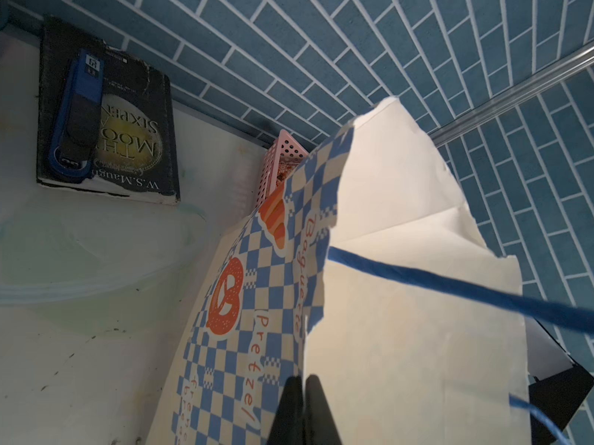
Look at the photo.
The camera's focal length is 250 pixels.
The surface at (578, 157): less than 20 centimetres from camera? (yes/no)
no

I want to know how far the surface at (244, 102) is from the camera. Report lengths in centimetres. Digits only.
51.6

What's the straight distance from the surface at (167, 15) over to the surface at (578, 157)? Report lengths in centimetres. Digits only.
81.9

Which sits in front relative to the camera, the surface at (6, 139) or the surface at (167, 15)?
surface at (6, 139)

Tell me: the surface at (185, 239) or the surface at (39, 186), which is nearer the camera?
surface at (39, 186)

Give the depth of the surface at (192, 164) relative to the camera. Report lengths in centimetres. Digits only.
44.1

